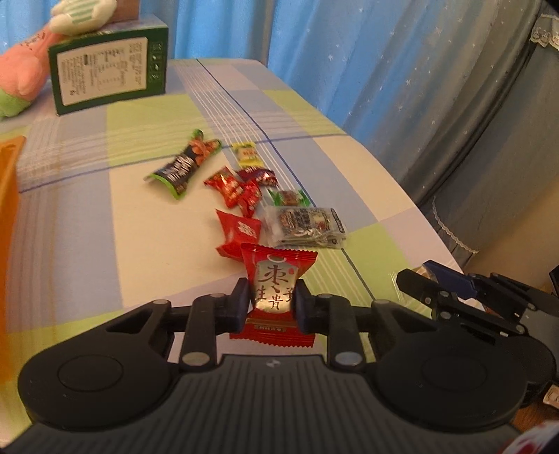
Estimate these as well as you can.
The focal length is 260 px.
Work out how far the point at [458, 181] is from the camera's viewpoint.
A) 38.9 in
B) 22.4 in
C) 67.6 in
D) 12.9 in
A
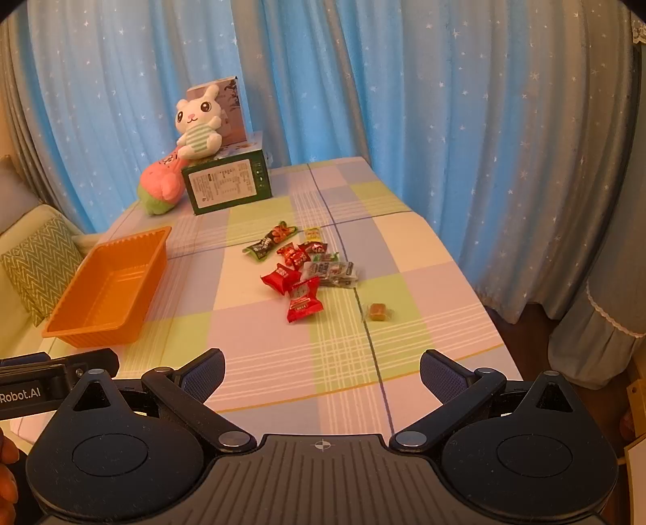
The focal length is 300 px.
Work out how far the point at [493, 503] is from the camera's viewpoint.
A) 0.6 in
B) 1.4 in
B
